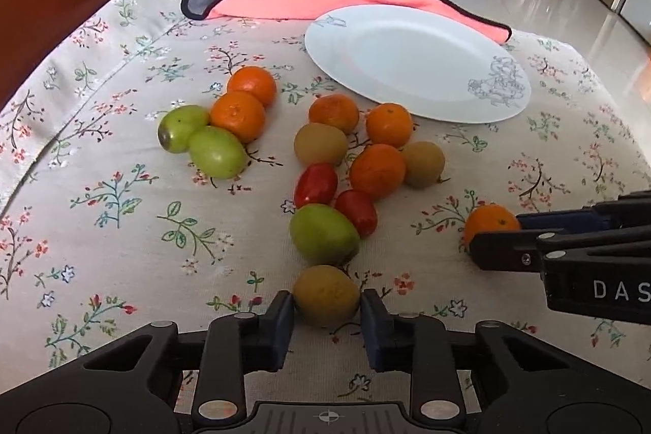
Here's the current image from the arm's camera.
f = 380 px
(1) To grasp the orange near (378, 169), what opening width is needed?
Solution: 2.9 cm
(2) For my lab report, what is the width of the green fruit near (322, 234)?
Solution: 3.4 cm
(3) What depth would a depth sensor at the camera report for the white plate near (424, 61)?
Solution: 31.8 cm
